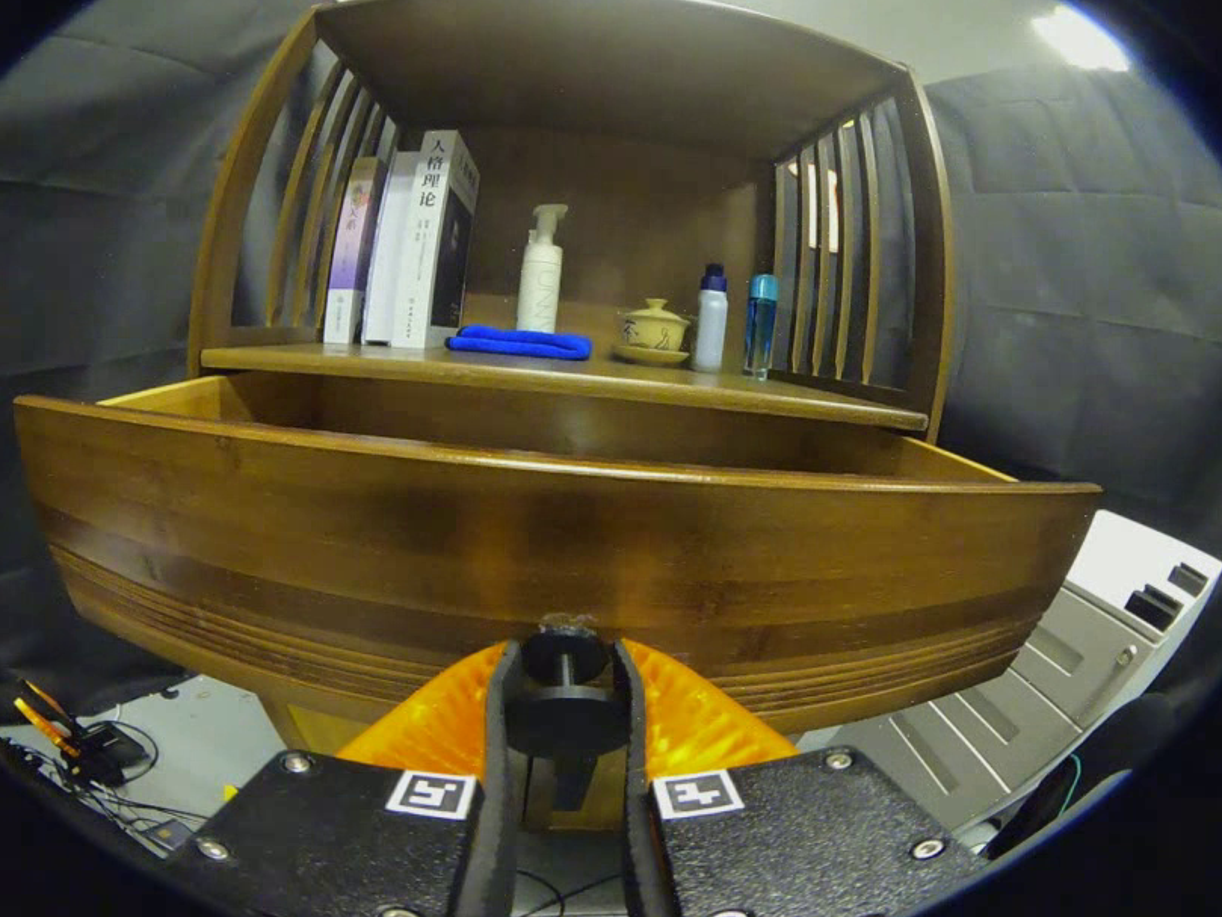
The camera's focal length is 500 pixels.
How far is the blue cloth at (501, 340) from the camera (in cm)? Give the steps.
Actual size: about 13.6 cm
Edges: (452, 337), (589, 348)
Size in pixels = sqrt((589 - 452)^2 + (348 - 337)^2) = 137 px
Depth = focal length * actual size / size in pixels = 500 * 13.6 / 137 = 49.6 cm
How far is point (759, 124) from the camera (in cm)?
43.9
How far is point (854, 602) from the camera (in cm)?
14.7
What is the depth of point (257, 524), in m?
0.14
